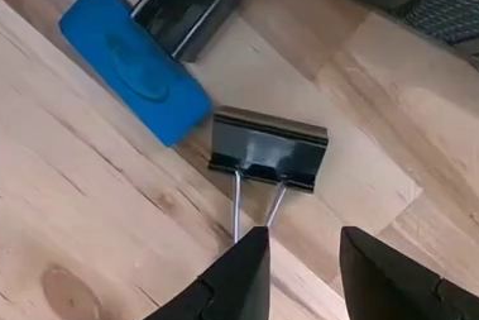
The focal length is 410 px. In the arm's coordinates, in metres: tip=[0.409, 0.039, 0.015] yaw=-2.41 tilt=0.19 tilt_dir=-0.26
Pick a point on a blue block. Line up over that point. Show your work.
Blue block: pixel (134, 60)
Spot straight below the gripper: (311, 217)
Error right in the picture ≈ -0.051 m
Error up in the picture ≈ 0.048 m
Picture right, in the arm's axes = (cos(yaw), sin(yaw)) = (cos(-2.41), sin(-2.41)) = (-0.744, -0.668)
Picture up, in the arm's axes = (-sin(yaw), cos(yaw)) = (0.668, -0.744)
Move = error right × picture right + error up × picture up = -0.051 × (-0.744, -0.668) + 0.048 × (0.668, -0.744) = (0.070, -0.002) m
Target = tip + move = (0.409, 0.039) + (0.070, -0.002) = (0.479, 0.037) m
Length of the move = √(0.070² + (-0.002)²) = 0.070 m
Already lined up (within 0.02 m)? 0.070 ≥ 0.02, so no
